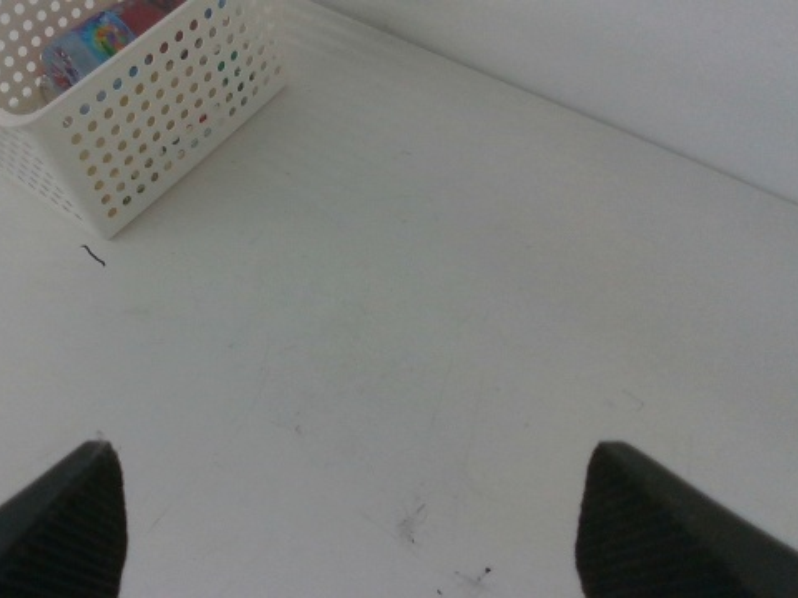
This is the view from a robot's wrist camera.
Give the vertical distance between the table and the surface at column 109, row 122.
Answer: It's 0.103 metres up.
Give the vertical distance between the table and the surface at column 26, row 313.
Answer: Its height is 0.000 metres.
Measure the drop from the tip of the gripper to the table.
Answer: The tips are 0.329 metres up.
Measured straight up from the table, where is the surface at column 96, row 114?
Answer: Its height is 0.117 metres.
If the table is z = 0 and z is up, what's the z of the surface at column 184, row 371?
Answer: Its height is 0.000 metres.
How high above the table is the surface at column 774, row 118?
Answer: It's 0.058 metres up.
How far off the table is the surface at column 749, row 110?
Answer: Its height is 0.057 metres.
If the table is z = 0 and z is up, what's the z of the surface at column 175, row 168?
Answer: Its height is 0.018 metres.
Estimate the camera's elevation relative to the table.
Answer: The camera is at 0.445 metres.
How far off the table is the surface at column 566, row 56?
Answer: Its height is 0.045 metres.
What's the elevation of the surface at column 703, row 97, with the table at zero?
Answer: Its height is 0.053 metres.
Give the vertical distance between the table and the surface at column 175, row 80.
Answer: It's 0.093 metres up.
